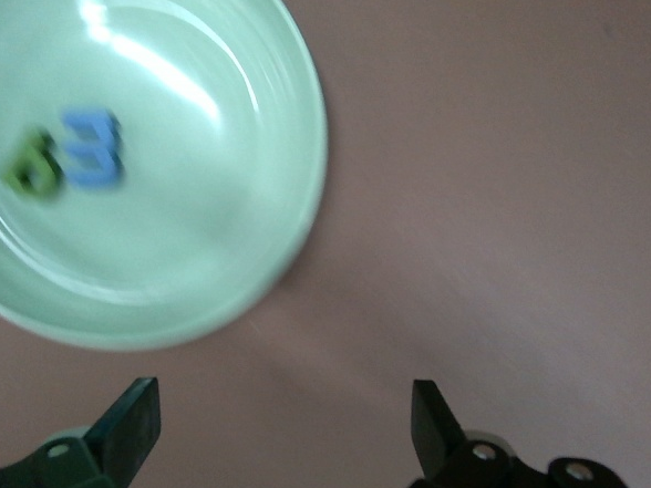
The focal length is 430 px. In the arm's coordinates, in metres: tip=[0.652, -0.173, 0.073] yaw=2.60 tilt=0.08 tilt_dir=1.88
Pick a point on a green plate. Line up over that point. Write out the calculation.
Green plate: at (275, 237)
Where the gripper would land: (286, 334)
Gap right in the image ≈ -0.003 m
Gap up in the image ≈ 0.056 m
Image right, in the arm's axes = (cos(yaw), sin(yaw)) = (cos(2.60), sin(2.60)) = (-0.857, 0.516)
Image up, in the arm's axes = (-sin(yaw), cos(yaw)) = (-0.516, -0.857)
Move = gap right × image right + gap up × image up = -0.003 × (-0.857, 0.516) + 0.056 × (-0.516, -0.857) = (-0.026, -0.050) m
Goal = tip + move = (0.652, -0.173) + (-0.026, -0.050) = (0.626, -0.223) m
Length of the move = √((-0.026)² + (-0.050)²) = 0.056 m
Lined up to begin with (within 0.02 m)? 0.056 ≥ 0.02, so no
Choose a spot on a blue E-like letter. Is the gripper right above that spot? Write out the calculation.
Blue E-like letter: at (95, 147)
Where the gripper would land: (286, 334)
Gap right in the image ≈ -0.090 m
Gap up in the image ≈ 0.103 m
Image right, in the arm's axes = (cos(yaw), sin(yaw)) = (cos(2.60), sin(2.60)) = (-0.857, 0.516)
Image up, in the arm's axes = (-sin(yaw), cos(yaw)) = (-0.516, -0.857)
Move = gap right × image right + gap up × image up = -0.090 × (-0.857, 0.516) + 0.103 × (-0.516, -0.857) = (0.024, -0.135) m
Goal = tip + move = (0.652, -0.173) + (0.024, -0.135) = (0.676, -0.308) m
Length of the move = √(0.024² + (-0.135)²) = 0.137 m
Lined up (within 0.02 m)? 0.137 ≥ 0.02, so no
